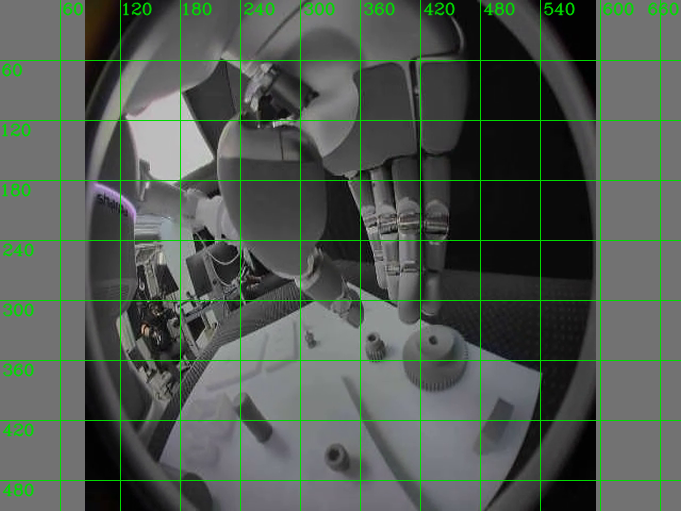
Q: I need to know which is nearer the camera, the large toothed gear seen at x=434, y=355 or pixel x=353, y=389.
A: large toothed gear seen at x=434, y=355
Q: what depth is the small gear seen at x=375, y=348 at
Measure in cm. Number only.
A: 13.4
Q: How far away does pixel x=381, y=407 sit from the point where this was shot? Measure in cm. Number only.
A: 8.8
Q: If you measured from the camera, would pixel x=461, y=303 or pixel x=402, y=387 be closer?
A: pixel x=402, y=387
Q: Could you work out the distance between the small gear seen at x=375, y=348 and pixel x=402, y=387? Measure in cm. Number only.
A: 4.2
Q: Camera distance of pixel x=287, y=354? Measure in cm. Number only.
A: 17.9
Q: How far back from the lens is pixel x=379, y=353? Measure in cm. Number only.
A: 13.5
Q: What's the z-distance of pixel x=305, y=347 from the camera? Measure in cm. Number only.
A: 19.5
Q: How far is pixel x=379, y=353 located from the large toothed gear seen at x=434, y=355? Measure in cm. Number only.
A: 5.9
